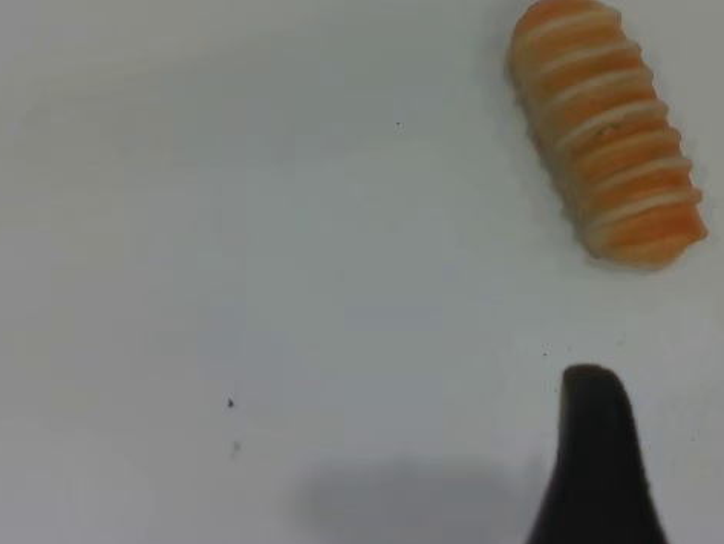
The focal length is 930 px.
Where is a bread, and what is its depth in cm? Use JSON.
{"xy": [609, 126], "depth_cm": 45.1}
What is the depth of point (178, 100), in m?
0.501
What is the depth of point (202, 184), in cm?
48.8
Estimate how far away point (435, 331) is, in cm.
46.6
